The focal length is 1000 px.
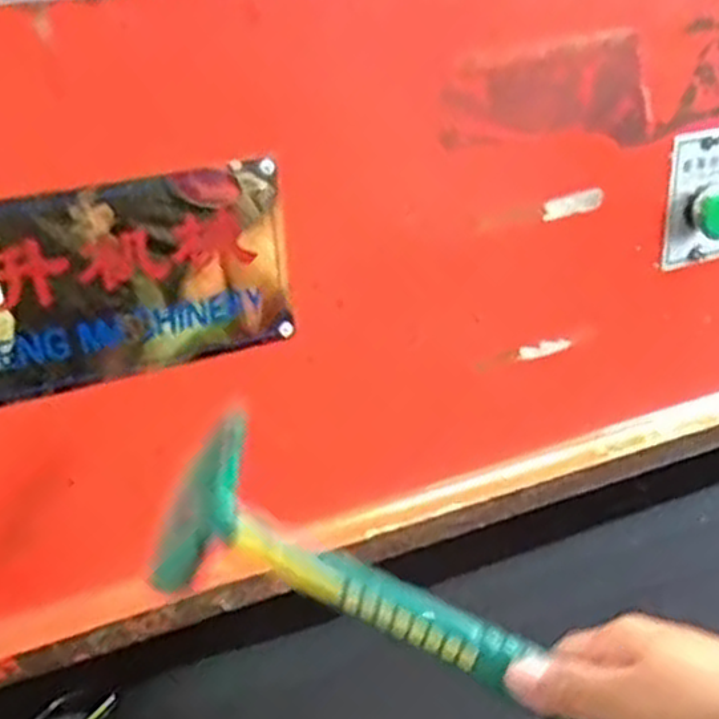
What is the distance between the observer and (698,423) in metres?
0.729

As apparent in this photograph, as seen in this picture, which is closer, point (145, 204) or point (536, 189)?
point (145, 204)

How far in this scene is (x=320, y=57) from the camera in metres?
0.536

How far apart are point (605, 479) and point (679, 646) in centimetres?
30.8

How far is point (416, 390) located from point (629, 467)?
0.601ft

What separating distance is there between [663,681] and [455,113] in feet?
1.084

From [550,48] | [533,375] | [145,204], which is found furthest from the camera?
[533,375]

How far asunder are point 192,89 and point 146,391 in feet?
0.521

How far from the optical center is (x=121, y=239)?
0.526m

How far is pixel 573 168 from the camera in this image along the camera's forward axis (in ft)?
2.054

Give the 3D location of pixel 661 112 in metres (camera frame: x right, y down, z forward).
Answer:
(0.192, -0.155, 0.643)

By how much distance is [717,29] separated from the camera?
24.06 inches

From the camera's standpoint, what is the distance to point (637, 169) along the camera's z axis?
2.131 ft

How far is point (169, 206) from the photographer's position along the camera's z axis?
528 millimetres

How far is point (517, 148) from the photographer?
60.3cm

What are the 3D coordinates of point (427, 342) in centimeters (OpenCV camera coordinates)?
(4.5, -1.0, 65.0)

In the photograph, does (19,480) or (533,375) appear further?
(533,375)

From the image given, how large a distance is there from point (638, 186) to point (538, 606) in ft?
1.040

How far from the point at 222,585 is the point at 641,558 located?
0.321m

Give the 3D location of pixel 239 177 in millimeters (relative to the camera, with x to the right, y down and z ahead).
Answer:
(-59, -91, 536)

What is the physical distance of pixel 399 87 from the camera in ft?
1.825

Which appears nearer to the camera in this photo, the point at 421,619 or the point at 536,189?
the point at 421,619

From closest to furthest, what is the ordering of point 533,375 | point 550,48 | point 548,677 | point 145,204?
point 548,677
point 145,204
point 550,48
point 533,375
